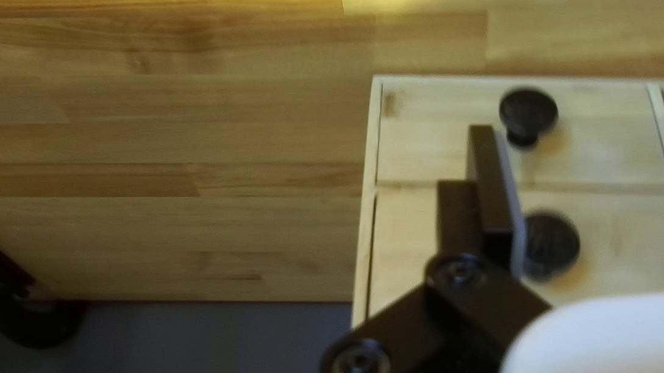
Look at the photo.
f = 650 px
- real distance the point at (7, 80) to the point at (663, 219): 384 millimetres.
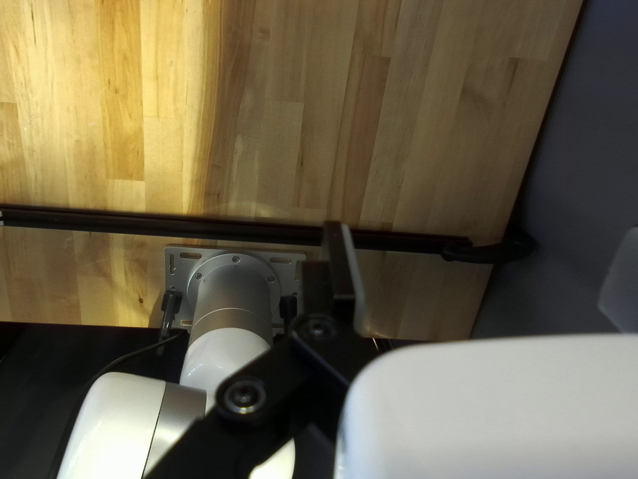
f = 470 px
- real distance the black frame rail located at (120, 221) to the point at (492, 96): 475 millimetres.
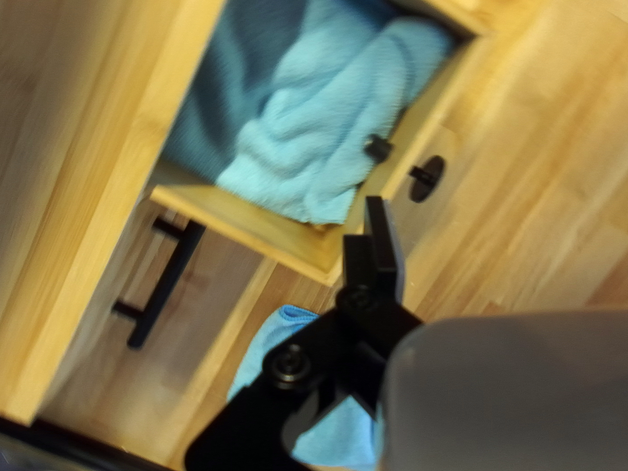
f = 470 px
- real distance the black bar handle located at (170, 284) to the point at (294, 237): 112 millimetres.
